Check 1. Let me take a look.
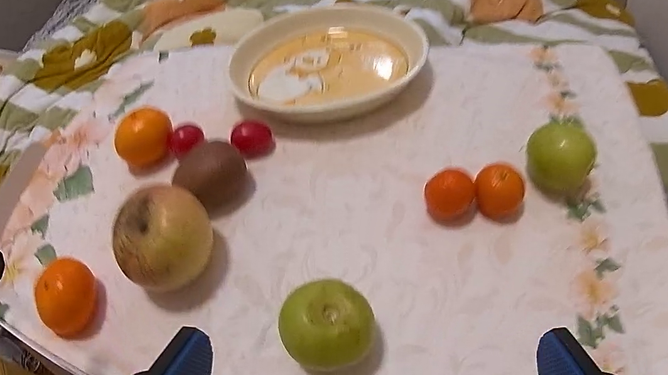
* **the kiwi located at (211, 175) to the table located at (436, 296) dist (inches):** 7
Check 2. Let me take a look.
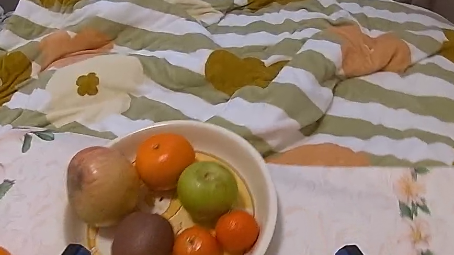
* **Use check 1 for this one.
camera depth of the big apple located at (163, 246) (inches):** 8
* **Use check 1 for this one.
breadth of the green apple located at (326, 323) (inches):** 2
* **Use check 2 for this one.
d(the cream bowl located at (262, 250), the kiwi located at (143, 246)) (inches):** 4
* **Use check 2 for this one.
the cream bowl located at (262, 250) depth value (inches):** 9
